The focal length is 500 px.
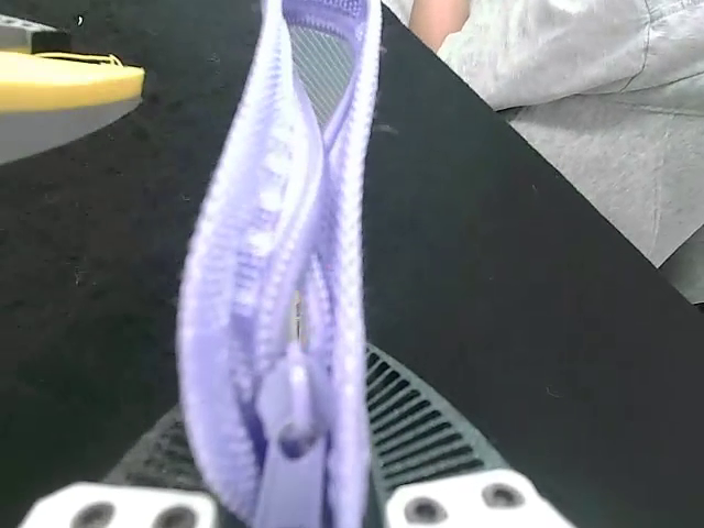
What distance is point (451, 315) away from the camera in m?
0.326

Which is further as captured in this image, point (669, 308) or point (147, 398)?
point (669, 308)

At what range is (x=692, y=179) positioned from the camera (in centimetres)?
42.7

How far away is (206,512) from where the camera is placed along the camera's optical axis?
0.239 feet

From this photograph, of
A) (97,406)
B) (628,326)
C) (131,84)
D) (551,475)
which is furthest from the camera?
(628,326)

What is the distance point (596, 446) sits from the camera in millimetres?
317

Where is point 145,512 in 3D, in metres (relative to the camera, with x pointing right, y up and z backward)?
(-0.029, -0.037, -0.072)

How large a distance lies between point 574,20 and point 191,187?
0.358 metres

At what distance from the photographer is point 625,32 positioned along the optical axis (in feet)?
1.359

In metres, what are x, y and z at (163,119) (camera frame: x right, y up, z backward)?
(-0.119, 0.091, -0.324)

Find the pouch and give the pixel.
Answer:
[288,253]

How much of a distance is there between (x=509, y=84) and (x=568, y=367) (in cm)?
26.1

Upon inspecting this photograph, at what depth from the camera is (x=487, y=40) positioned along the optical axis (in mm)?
468

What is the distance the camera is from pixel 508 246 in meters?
0.368

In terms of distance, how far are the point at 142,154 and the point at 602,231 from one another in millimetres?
350

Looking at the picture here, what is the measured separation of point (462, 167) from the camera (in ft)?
1.277

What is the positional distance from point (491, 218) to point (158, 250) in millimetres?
235

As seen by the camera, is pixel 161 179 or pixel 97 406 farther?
pixel 161 179
